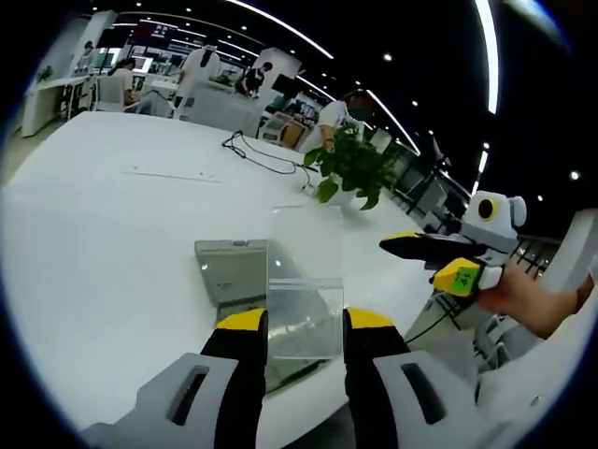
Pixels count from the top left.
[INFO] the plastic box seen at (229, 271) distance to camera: 274 mm
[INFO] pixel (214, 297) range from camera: 217 mm
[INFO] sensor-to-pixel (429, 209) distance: 4568 mm
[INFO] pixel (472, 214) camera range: 178 mm
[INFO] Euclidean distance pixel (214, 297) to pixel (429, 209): 5632 mm
